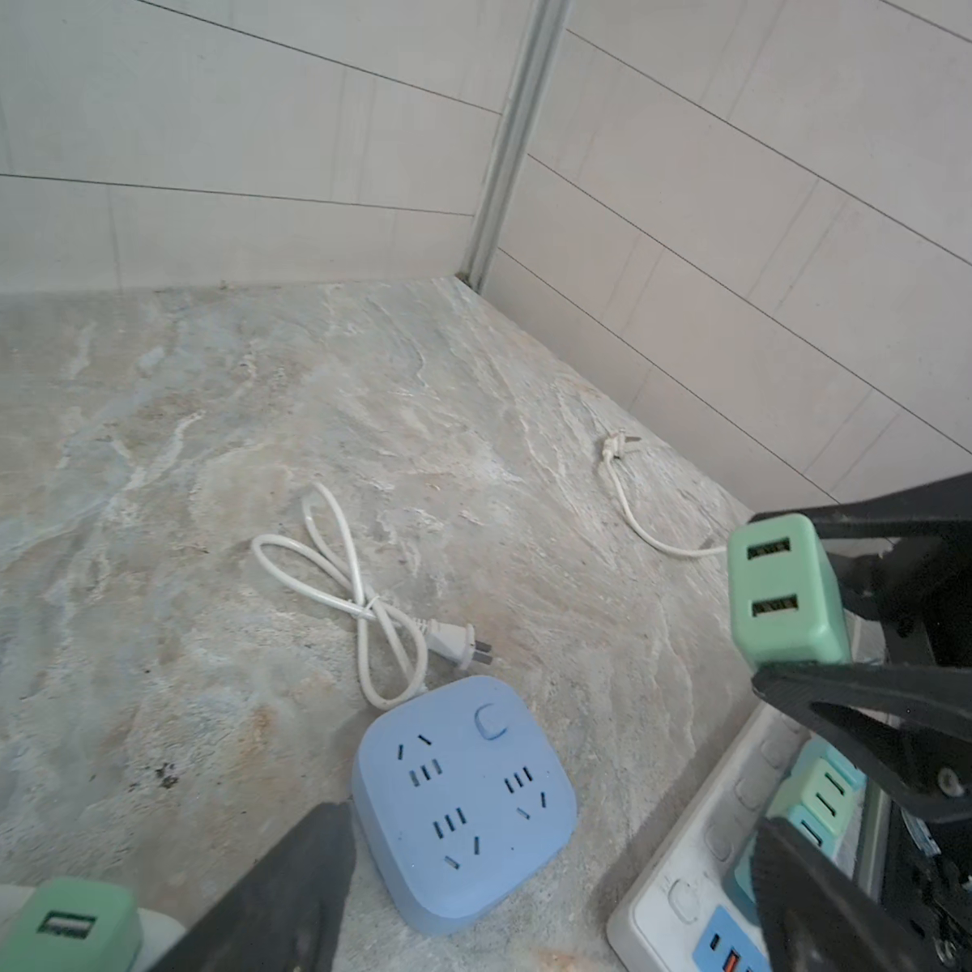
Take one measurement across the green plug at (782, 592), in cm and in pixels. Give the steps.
Real size ≈ 4.1 cm
Edges: (770, 519), (794, 661)
Apparent size = √((794 − 770)² + (661 − 519)²) = 144 px
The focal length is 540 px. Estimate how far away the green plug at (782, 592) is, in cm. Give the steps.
Distance from the camera = focal length × real size / apparent size = 540 × 4.1 / 144 = 15.4 cm
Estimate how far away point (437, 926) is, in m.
0.23
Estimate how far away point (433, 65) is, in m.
0.60
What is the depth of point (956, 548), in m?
0.18
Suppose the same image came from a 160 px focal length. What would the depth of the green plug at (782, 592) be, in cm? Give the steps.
Distance from the camera = focal length × real size / apparent size = 160 × 4.1 / 144 = 4.6 cm
